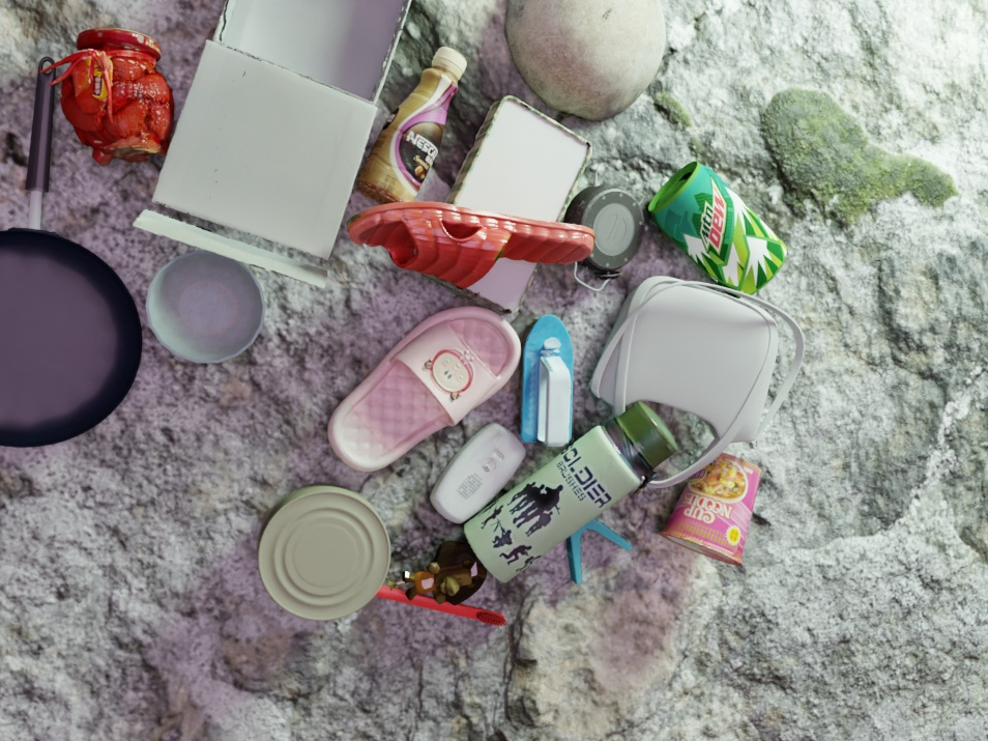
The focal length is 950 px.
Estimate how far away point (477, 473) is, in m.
0.99
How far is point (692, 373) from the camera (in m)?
0.98
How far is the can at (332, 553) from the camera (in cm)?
93.6
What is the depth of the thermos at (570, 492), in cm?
98.5
